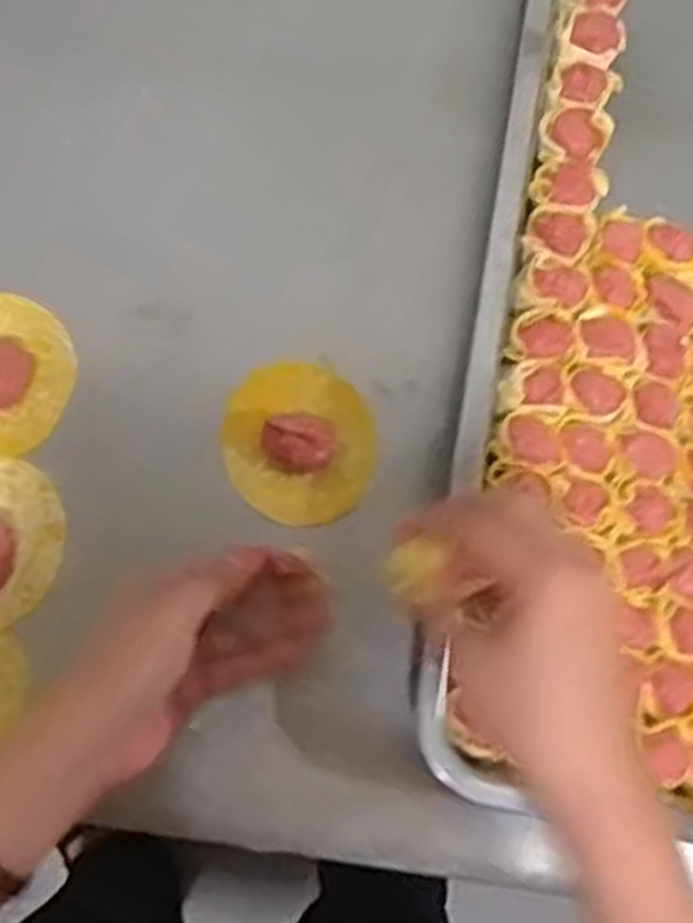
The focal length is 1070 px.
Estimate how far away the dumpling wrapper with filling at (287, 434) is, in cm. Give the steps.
Endpoints: (297, 360), (297, 528)
Real size ≈ 8.7 cm
Size in pixels = 528 - 360 = 168 px
Depth = focal length * real size / size in pixels = 1070 * 8.7 / 168 = 55.4 cm
